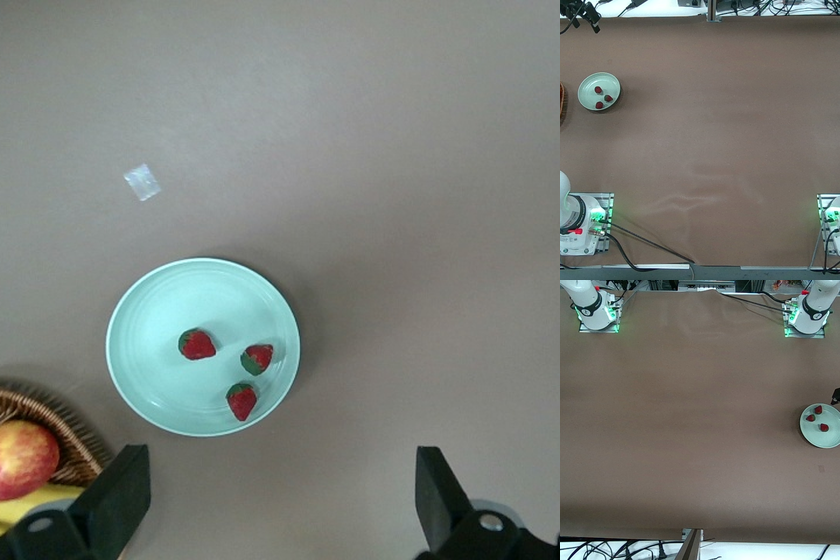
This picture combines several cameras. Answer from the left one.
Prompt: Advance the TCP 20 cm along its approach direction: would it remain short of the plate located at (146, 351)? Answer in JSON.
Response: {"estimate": true}

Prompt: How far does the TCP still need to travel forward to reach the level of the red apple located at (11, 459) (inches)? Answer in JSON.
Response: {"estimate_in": 9.6}

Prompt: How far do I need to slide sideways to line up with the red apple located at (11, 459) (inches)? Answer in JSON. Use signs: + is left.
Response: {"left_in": 10.7}

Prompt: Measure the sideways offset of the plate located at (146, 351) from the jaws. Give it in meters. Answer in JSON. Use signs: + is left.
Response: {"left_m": 0.168}

